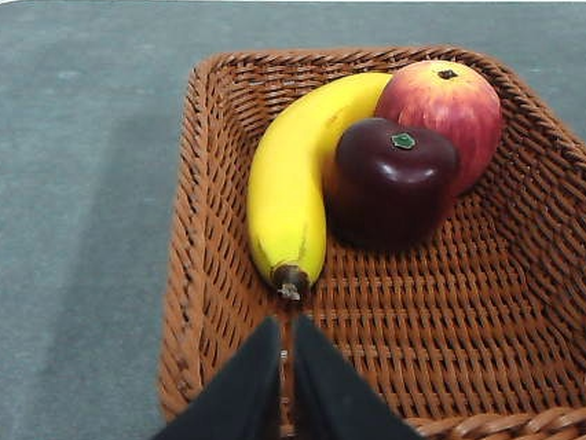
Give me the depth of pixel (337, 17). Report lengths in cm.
around 64.5 cm

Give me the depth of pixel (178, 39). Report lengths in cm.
around 58.4 cm

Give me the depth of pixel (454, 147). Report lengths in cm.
around 29.2 cm

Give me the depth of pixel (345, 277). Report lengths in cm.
around 29.7 cm

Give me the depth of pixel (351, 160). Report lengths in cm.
around 28.4 cm

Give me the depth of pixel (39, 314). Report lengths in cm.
around 28.7 cm

